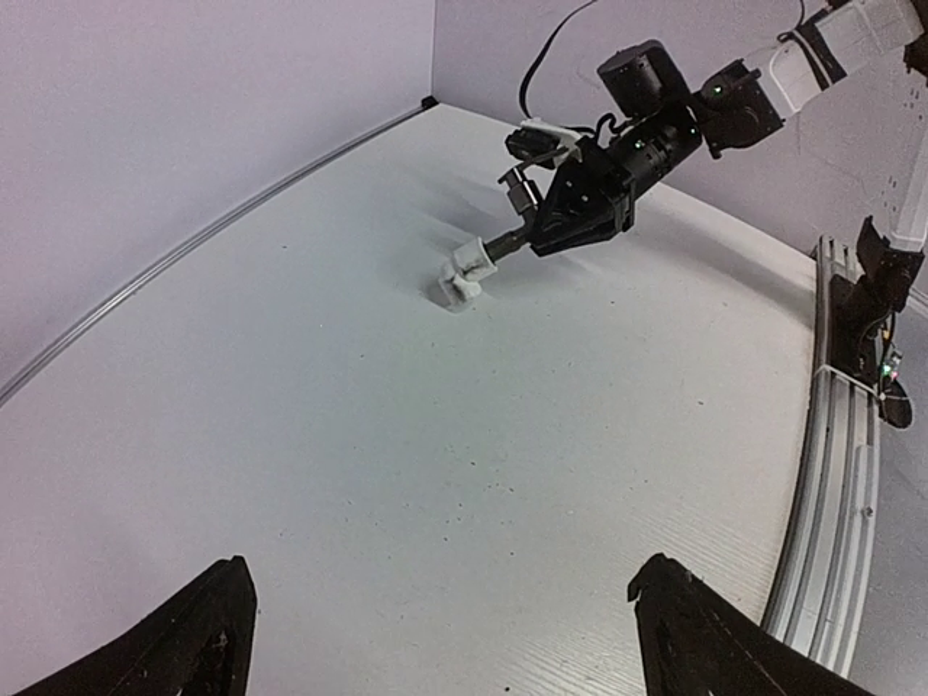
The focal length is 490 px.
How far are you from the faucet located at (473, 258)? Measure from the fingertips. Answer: The distance from the fingertips to the faucet located at (473, 258) is 39.5 cm.
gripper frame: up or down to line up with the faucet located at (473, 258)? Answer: To aim directly at the faucet located at (473, 258), the end effector must shift, in its own frame, down.
